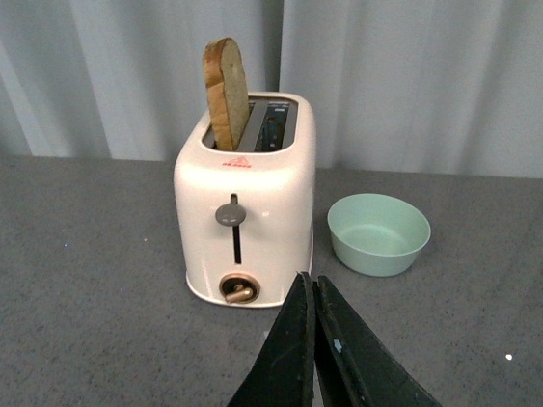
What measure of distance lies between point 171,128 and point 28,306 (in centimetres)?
35.4

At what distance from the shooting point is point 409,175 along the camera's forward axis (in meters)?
0.656

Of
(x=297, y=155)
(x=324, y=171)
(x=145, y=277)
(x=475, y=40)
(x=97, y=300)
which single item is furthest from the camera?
(x=324, y=171)

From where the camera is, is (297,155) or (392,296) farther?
(392,296)

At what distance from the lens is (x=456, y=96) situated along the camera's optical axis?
56.5 cm

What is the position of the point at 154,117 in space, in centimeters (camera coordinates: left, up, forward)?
(19.0, 14.0, 62.7)

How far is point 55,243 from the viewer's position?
0.487m

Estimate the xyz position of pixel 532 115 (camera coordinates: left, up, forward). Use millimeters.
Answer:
(-393, 133, 571)

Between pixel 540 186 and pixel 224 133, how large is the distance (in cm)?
55.9

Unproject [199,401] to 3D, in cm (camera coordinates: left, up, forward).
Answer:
(5.9, -16.3, 31.3)

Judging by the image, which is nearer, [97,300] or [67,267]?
[97,300]

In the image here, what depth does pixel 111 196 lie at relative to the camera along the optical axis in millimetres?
583

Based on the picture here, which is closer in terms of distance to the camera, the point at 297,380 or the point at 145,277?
the point at 297,380

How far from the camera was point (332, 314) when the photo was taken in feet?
0.262

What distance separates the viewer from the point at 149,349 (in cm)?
35.5

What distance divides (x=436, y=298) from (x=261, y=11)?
1.370ft

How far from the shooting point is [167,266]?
450mm

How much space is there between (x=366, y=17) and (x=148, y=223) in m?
0.403

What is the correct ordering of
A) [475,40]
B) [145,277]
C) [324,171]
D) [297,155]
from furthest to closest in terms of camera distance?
1. [324,171]
2. [475,40]
3. [145,277]
4. [297,155]

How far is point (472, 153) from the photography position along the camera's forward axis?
616mm

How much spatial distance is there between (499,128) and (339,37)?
0.944 ft

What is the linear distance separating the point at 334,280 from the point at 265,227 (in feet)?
0.500

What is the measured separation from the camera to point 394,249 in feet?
1.557
